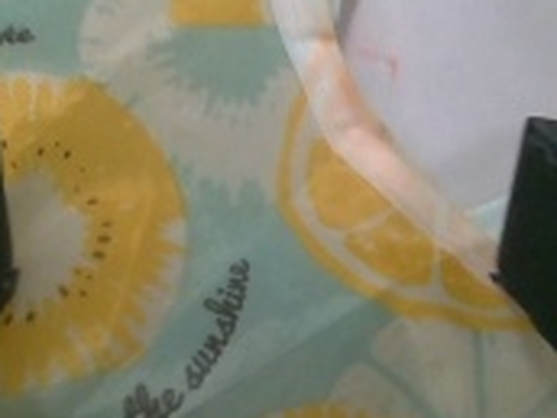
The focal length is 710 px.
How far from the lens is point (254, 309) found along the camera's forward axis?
0.439ft

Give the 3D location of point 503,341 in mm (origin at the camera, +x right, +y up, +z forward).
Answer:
(40, -24, 131)

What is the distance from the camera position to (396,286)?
0.136 meters

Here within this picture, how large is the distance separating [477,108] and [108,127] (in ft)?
0.253

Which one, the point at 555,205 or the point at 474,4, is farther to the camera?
the point at 474,4

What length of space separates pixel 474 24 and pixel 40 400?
0.390ft

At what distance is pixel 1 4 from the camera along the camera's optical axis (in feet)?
0.480

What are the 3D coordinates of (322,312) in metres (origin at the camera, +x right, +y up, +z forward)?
(0.008, -0.020, 0.135)

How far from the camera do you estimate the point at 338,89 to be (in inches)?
5.79

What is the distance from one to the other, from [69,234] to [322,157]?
0.052 m

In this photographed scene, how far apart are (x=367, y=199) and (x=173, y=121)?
4.2 cm

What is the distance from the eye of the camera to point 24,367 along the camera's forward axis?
0.396 feet

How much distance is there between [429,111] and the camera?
0.497ft

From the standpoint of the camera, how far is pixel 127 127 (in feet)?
0.466

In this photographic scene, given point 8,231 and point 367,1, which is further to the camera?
point 367,1

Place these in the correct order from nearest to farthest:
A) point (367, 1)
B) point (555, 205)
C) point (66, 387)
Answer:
point (555, 205)
point (66, 387)
point (367, 1)

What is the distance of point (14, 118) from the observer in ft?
0.452

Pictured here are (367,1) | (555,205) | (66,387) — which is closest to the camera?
(555,205)

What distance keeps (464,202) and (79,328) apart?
0.080 meters

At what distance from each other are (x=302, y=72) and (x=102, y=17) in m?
0.044

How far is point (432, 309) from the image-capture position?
136mm

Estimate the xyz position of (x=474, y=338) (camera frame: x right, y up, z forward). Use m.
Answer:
(0.036, -0.024, 0.134)
